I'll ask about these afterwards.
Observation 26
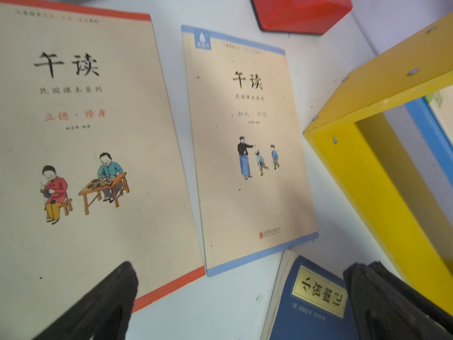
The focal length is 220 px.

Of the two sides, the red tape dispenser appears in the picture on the right.
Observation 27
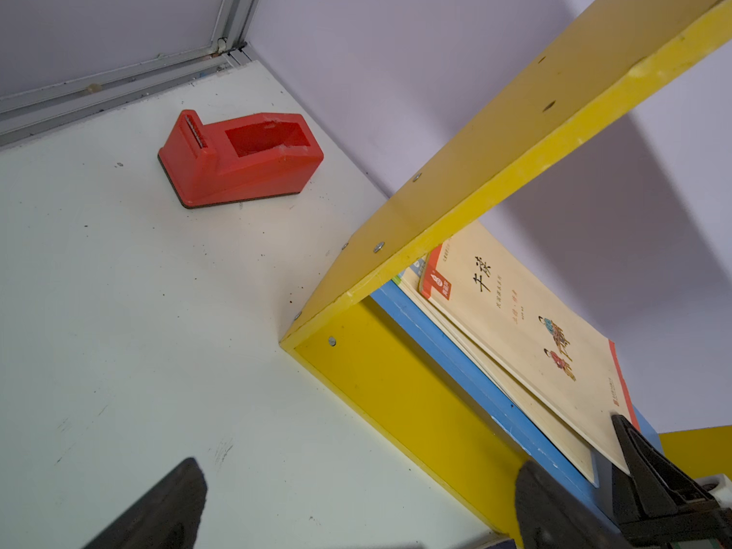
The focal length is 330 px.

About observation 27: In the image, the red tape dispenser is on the left.
